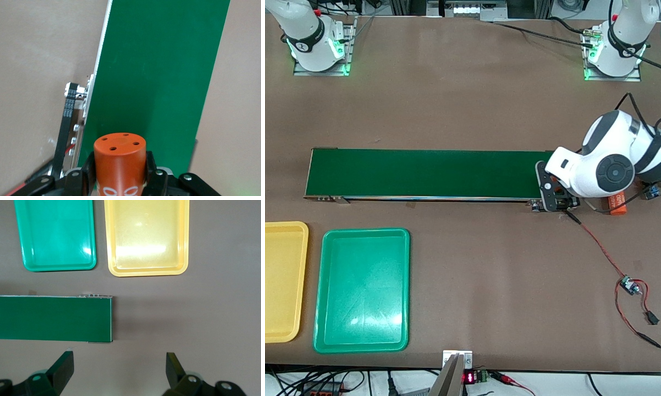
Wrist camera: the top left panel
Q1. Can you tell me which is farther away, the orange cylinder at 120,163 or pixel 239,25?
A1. Comparing pixel 239,25 and the orange cylinder at 120,163, the more distant object is pixel 239,25.

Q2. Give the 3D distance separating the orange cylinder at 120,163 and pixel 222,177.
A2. Measured point to point, the orange cylinder at 120,163 and pixel 222,177 are 0.326 metres apart.

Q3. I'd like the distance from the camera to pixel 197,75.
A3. The camera is separated from pixel 197,75 by 0.201 metres.

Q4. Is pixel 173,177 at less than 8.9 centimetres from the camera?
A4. no

